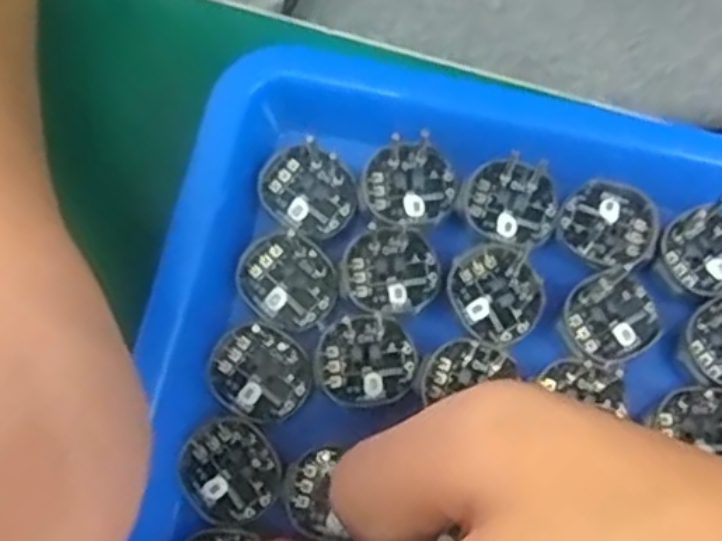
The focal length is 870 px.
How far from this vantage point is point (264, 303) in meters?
0.24

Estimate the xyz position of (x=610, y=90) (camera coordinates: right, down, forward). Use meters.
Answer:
(0.113, -0.082, 0.388)

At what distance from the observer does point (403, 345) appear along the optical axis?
0.787ft

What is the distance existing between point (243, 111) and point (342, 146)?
3.0 centimetres

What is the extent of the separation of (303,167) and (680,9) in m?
0.23

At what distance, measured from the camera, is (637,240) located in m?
0.24

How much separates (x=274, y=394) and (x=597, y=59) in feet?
0.79

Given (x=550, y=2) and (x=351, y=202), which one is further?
(x=550, y=2)

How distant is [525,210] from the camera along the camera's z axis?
0.815 ft

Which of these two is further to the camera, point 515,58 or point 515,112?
point 515,58

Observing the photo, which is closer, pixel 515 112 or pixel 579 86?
pixel 515 112

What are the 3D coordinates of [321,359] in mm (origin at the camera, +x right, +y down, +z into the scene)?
(-11, 24, 240)

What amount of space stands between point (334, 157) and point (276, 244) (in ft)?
0.10

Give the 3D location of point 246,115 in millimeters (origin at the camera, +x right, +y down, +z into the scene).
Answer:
(-32, -43, 246)

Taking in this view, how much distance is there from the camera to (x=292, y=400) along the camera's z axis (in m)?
0.24

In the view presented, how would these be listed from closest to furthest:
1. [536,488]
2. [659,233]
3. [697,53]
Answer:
[536,488], [659,233], [697,53]

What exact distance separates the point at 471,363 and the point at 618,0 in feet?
0.77

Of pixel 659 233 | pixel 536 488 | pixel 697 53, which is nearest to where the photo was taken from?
pixel 536 488

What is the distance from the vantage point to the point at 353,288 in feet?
0.80

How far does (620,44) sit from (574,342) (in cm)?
20.8

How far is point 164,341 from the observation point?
0.23m

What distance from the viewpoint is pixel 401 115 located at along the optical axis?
0.840ft

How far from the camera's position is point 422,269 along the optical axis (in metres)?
0.24
